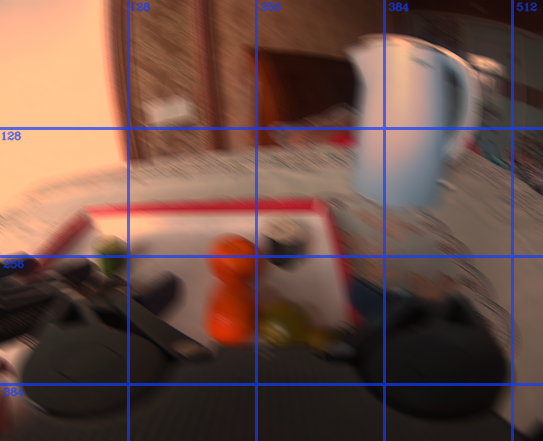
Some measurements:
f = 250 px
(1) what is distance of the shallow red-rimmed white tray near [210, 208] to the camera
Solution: 0.28 meters.
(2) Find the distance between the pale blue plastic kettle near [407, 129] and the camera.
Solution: 0.27 meters.
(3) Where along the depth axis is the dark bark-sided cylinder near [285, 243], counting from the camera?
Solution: 0.22 meters.
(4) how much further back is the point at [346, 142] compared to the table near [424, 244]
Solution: 0.72 meters.
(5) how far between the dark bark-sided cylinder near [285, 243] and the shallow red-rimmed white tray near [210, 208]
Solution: 0.11 meters.
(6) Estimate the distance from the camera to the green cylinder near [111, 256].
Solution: 0.22 meters.
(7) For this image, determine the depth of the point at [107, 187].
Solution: 0.46 meters.
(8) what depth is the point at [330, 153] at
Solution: 0.53 meters.
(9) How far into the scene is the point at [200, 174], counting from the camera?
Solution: 0.47 meters.
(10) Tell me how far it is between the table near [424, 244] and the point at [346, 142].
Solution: 0.80 meters.
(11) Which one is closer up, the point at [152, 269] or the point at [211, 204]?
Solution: The point at [152, 269].
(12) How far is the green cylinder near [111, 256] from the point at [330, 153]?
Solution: 0.46 meters.
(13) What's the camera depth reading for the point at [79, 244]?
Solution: 0.27 meters.
